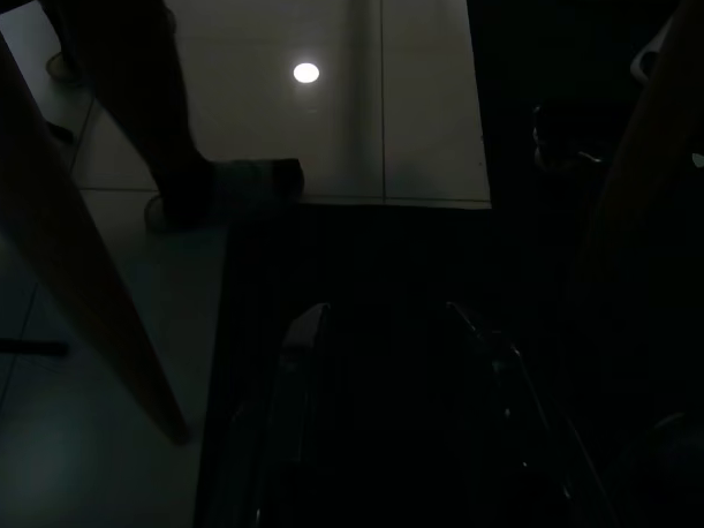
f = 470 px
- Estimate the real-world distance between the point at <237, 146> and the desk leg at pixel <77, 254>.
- 65.7 centimeters
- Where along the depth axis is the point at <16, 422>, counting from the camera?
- 72.8 centimeters
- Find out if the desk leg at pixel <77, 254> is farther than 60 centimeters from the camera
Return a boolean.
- False
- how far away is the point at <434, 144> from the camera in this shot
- 91.9 centimeters
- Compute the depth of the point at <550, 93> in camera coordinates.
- 97.0 centimeters
